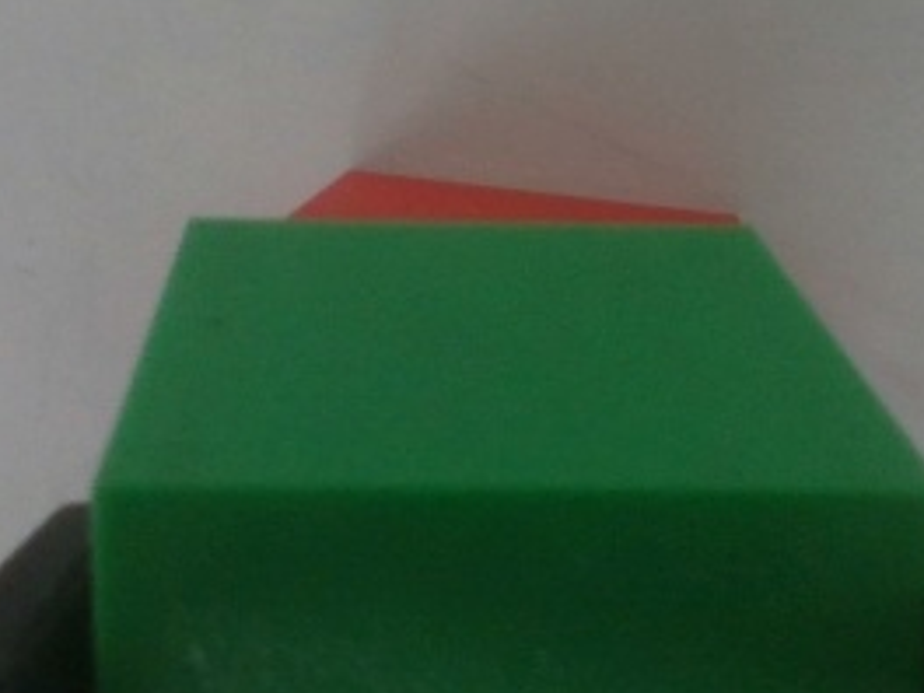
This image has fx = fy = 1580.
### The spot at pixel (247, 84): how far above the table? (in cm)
0.0 centimeters

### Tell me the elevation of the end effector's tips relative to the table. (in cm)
8.3 centimeters

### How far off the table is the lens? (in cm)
19.7 centimeters

